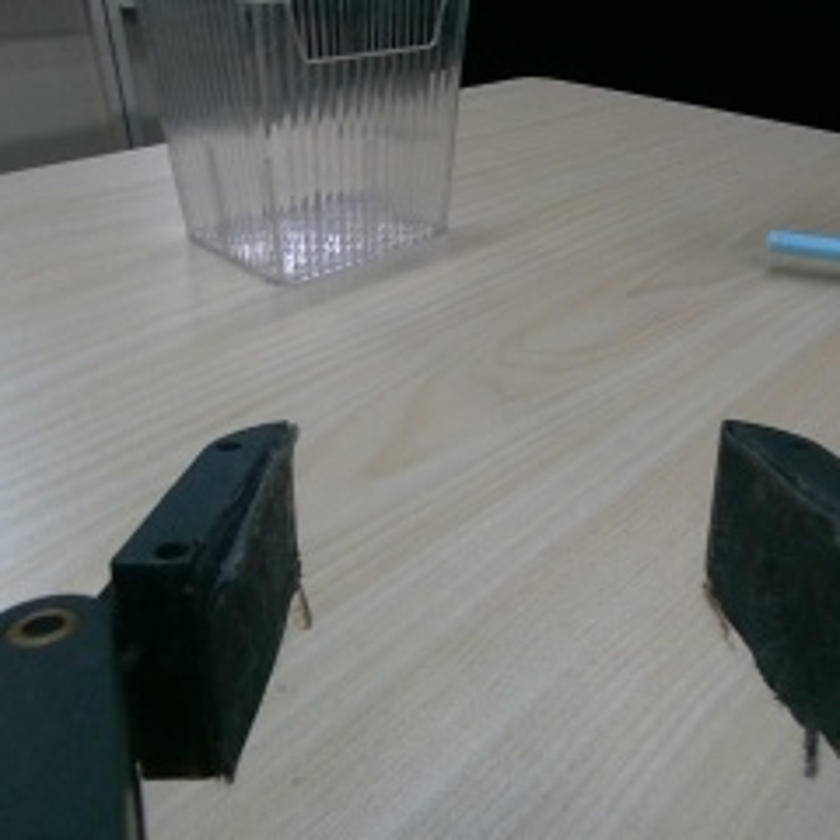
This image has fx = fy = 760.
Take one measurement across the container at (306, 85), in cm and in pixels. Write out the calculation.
Physical size ≈ 11.9 cm
Edge pixels: (169, 141), (453, 141)
Apparent size = 453 - 169 = 284 px
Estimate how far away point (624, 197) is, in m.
0.419
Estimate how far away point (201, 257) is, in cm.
32.7
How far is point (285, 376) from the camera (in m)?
0.242
